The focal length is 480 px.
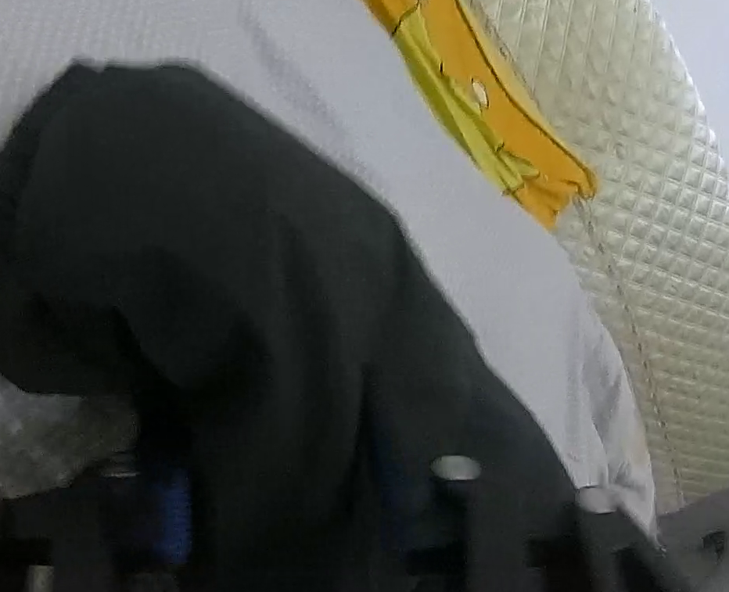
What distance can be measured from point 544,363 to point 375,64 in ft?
0.939

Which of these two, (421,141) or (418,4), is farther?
(418,4)

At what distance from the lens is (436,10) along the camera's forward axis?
1.978 ft

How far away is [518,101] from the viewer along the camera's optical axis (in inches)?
28.70

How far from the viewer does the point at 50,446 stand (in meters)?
0.098

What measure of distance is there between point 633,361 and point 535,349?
789 millimetres

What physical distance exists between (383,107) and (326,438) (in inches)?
11.75

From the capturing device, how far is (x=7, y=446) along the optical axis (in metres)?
0.088

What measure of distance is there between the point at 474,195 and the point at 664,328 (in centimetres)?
79.9

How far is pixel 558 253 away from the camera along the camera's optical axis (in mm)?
447

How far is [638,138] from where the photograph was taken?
2.563ft

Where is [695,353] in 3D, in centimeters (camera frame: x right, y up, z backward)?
(78.8, -15.1, -93.4)

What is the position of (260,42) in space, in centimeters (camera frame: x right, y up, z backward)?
(-5.6, 14.4, -24.4)

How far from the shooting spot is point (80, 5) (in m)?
0.142

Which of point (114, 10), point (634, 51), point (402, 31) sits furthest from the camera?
point (634, 51)

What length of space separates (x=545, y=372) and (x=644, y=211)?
663mm

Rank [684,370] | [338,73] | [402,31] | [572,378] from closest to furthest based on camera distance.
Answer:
[338,73] < [572,378] < [402,31] < [684,370]

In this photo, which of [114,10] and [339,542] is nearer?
[339,542]

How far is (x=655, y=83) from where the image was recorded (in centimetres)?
72.7

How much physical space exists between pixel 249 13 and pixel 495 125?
0.505 m

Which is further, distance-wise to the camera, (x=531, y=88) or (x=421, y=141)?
(x=531, y=88)

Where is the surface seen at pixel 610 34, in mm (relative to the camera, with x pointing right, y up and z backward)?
(475, 456, -707)

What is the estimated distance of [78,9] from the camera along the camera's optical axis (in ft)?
0.462
